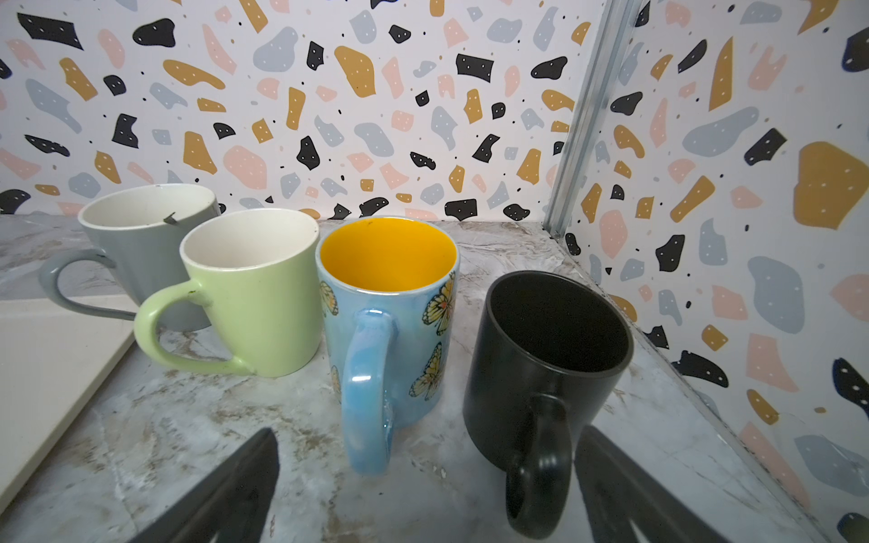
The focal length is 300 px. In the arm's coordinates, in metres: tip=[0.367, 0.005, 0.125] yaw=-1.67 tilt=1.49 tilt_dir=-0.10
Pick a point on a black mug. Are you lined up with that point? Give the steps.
Black mug: pixel (553, 334)
Going straight down, the gripper lands: below the picture
Gap right in the picture ≈ 0.092 m
Gap up in the picture ≈ 0.111 m
Picture right, in the arm's axes = (cos(yaw), sin(yaw)) = (cos(-1.67), sin(-1.67)) = (-0.099, -0.995)
Picture up, in the arm's axes = (-sin(yaw), cos(yaw)) = (0.995, -0.099)
Move = gap right × picture right + gap up × picture up = 0.092 × (-0.099, -0.995) + 0.111 × (0.995, -0.099) = (0.101, -0.103) m
Goal = tip + move = (0.367, 0.005) + (0.101, -0.103) = (0.468, -0.098) m
Distance to move = √(0.101² + (-0.103)²) = 0.144 m
Lined up (within 0.02 m)? 0.144 ≥ 0.02, so no
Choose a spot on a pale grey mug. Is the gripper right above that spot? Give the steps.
Pale grey mug: pixel (134, 251)
Going straight down, the gripper lands: below the picture
Gap right in the picture ≈ -0.203 m
Gap up in the picture ≈ 0.127 m
Picture right, in the arm's axes = (cos(yaw), sin(yaw)) = (cos(-1.67), sin(-1.67)) = (-0.099, -0.995)
Picture up, in the arm's axes = (-sin(yaw), cos(yaw)) = (0.995, -0.099)
Move = gap right × picture right + gap up × picture up = -0.203 × (-0.099, -0.995) + 0.127 × (0.995, -0.099) = (0.146, 0.189) m
Goal = tip + move = (0.367, 0.005) + (0.146, 0.189) = (0.513, 0.194) m
Distance to move = √(0.146² + 0.189²) = 0.239 m
Lined up (within 0.02 m)? 0.239 ≥ 0.02, so no
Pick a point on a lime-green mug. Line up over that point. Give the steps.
Lime-green mug: pixel (249, 251)
Going straight down, the gripper lands: below the picture
Gap right in the picture ≈ -0.134 m
Gap up in the picture ≈ 0.142 m
Picture right, in the arm's axes = (cos(yaw), sin(yaw)) = (cos(-1.67), sin(-1.67)) = (-0.099, -0.995)
Picture up, in the arm's axes = (-sin(yaw), cos(yaw)) = (0.995, -0.099)
Move = gap right × picture right + gap up × picture up = -0.134 × (-0.099, -0.995) + 0.142 × (0.995, -0.099) = (0.155, 0.119) m
Goal = tip + move = (0.367, 0.005) + (0.155, 0.119) = (0.522, 0.124) m
Distance to move = √(0.155² + 0.119²) = 0.195 m
Lined up before moving (within 0.02 m)? 0.195 ≥ 0.02, so no
